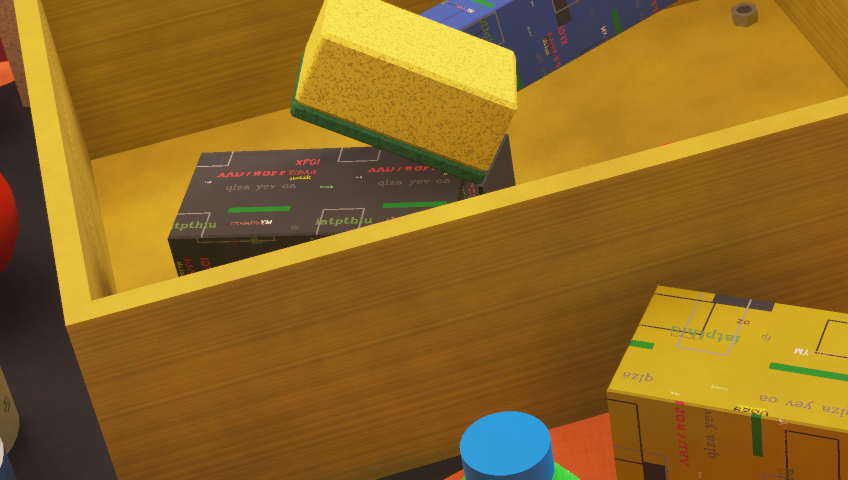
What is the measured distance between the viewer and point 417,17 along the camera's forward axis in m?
0.83

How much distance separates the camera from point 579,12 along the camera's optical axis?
92.4 centimetres

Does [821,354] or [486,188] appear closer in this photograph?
[821,354]

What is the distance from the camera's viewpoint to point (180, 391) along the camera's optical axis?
29.25 inches

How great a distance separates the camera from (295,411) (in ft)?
2.50

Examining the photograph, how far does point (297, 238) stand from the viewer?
2.647ft

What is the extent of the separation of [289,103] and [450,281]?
0.993 feet

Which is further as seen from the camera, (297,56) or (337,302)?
(297,56)

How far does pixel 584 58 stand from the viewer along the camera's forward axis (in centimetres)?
102.0

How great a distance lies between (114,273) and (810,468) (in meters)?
0.38

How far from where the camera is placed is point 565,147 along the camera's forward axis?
0.96 metres

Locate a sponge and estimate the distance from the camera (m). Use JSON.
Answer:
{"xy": [407, 86], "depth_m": 0.786}

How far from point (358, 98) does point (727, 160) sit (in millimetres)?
155

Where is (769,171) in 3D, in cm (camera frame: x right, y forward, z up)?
(13.6, 75.3, 2.7)

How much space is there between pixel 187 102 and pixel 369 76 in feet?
0.80

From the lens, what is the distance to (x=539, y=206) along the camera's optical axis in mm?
735

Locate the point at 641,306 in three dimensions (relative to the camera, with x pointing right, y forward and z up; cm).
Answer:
(8.9, 77.7, -2.7)
